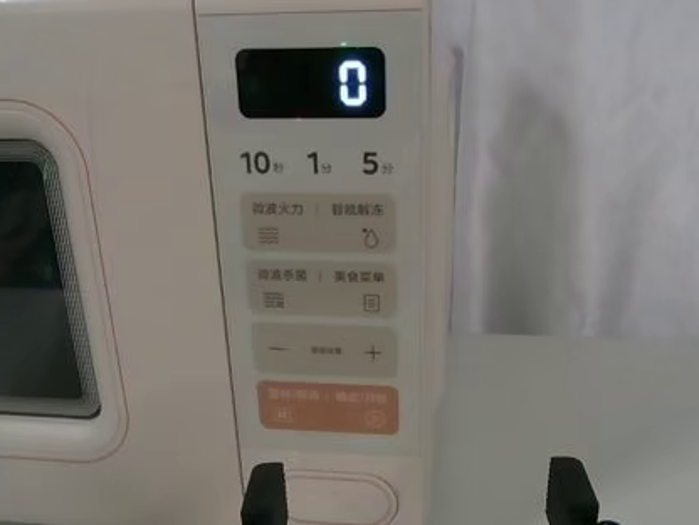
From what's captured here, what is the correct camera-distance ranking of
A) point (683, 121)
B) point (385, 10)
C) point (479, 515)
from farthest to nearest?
1. point (683, 121)
2. point (479, 515)
3. point (385, 10)

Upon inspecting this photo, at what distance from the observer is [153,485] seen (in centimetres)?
30.6

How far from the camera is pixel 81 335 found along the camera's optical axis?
0.947 ft

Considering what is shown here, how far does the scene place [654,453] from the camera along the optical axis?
0.378 meters

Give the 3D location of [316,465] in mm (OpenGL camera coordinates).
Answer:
(-14, -87, -286)

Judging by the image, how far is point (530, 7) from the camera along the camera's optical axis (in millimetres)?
523

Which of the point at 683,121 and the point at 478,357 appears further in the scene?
the point at 683,121

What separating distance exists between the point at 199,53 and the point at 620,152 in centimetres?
42.3

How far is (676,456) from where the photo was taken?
374mm

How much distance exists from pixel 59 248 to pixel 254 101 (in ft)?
0.348

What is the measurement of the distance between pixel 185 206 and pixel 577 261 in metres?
0.426

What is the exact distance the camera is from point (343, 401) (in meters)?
0.273

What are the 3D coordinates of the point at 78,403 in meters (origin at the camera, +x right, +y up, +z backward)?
(-0.121, -0.063, -0.303)

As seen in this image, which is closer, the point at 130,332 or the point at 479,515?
the point at 130,332

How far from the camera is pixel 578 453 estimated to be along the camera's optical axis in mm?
379

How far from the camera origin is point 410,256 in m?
0.248

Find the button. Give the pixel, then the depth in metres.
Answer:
(328, 500), 0.293 metres

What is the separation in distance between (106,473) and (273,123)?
0.600ft
